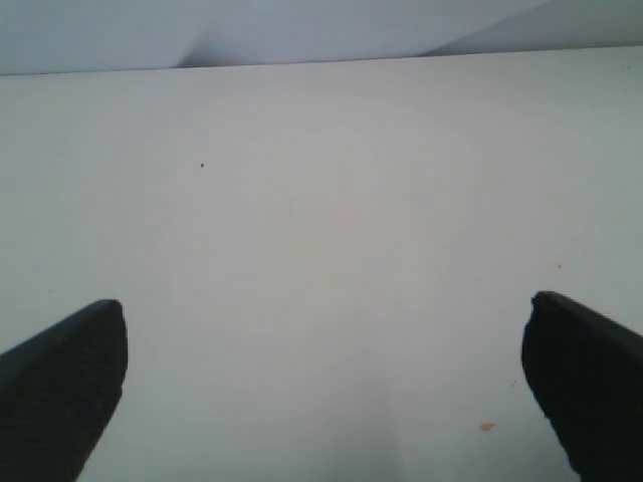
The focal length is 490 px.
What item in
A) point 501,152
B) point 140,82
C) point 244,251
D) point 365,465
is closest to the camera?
point 365,465

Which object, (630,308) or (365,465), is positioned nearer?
(365,465)

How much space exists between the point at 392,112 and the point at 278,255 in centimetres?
14.3

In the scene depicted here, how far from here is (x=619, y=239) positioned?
0.244m

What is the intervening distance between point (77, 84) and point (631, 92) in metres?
0.391

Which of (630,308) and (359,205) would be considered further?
(359,205)

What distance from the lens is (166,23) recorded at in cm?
35.2

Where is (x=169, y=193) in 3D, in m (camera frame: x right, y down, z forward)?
(-0.084, -0.014, 0.276)

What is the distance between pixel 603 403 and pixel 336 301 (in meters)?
0.143

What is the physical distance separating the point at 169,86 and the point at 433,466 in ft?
0.989

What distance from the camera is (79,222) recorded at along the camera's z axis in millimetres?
261

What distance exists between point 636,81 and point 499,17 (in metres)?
0.106

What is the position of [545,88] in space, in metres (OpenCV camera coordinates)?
(0.157, -0.091, 0.349)

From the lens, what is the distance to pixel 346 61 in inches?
15.10

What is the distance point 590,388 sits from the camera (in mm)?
87

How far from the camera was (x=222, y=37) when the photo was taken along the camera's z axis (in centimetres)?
36.2

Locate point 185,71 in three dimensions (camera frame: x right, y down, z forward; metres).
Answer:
(-0.102, -0.111, 0.376)

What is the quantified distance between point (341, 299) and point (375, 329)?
0.070 feet

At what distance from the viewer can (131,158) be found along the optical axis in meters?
0.301

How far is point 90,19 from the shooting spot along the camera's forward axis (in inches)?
13.65

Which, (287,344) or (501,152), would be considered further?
(501,152)

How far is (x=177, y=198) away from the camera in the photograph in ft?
0.897

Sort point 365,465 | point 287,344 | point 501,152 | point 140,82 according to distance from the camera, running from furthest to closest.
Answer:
point 140,82 → point 501,152 → point 287,344 → point 365,465
